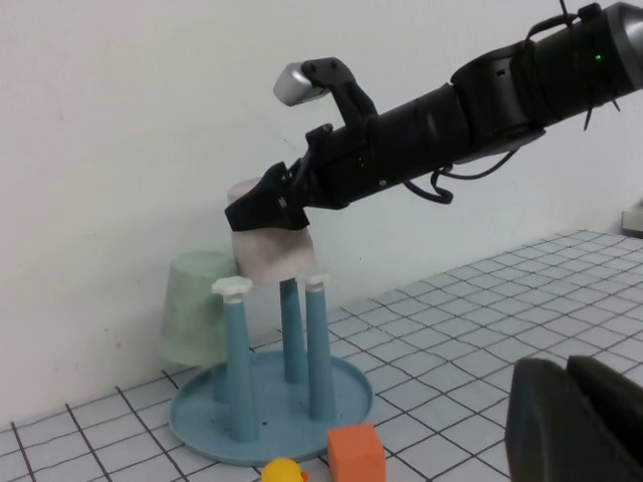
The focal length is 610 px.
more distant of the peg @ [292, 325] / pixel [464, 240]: pixel [464, 240]
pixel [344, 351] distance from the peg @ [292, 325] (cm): 11
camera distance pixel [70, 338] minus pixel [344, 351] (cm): -10
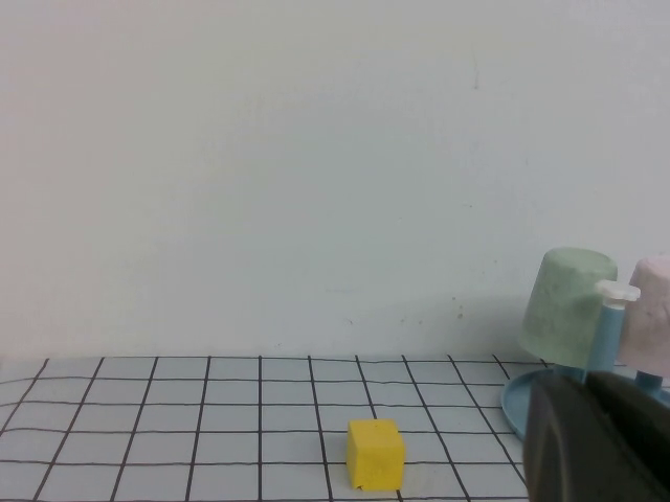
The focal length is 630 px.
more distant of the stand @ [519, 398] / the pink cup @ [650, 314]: stand
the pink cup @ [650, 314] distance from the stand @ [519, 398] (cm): 15
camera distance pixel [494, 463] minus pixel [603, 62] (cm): -9
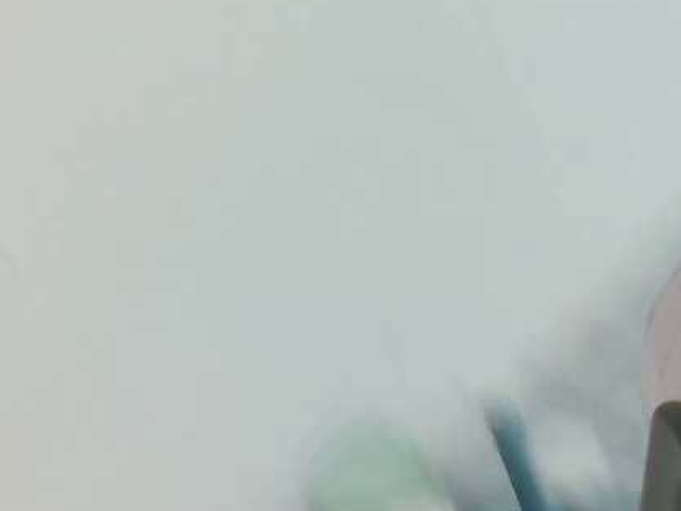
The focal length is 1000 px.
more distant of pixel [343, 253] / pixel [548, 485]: pixel [343, 253]
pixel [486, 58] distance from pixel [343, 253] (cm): 15
